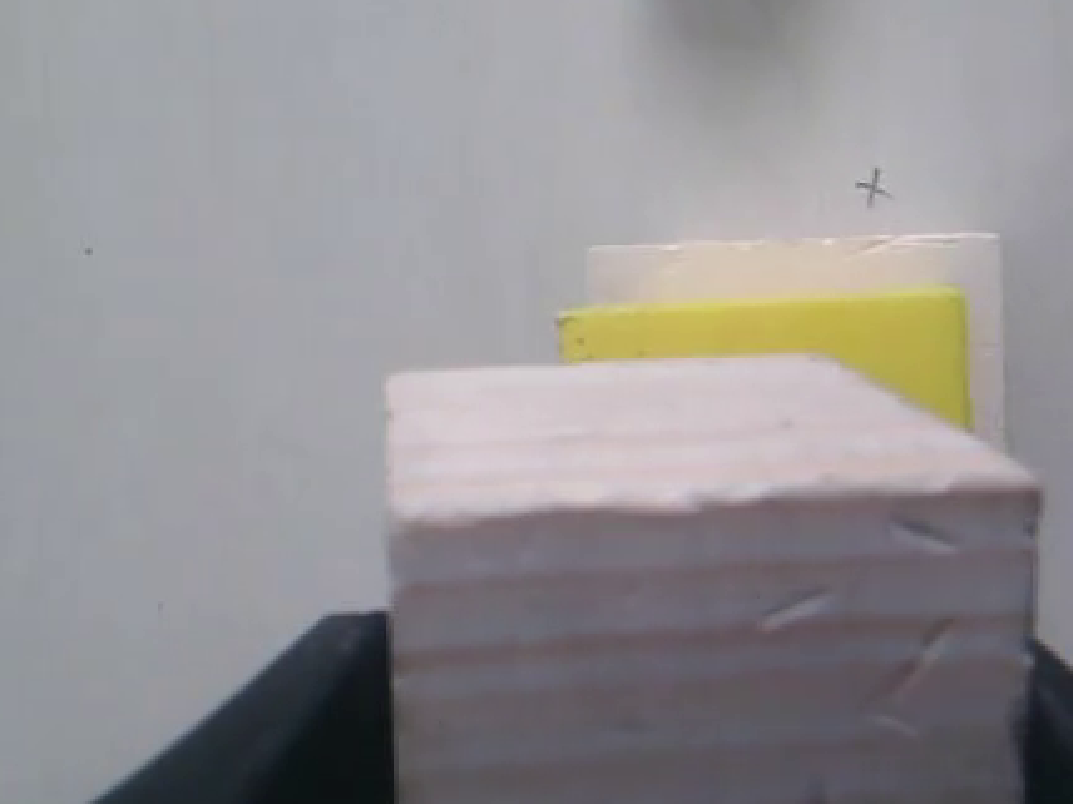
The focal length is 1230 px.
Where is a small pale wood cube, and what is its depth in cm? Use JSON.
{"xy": [715, 594], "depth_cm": 9.1}
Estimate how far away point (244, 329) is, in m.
0.346
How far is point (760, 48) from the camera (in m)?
0.313
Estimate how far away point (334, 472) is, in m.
0.344
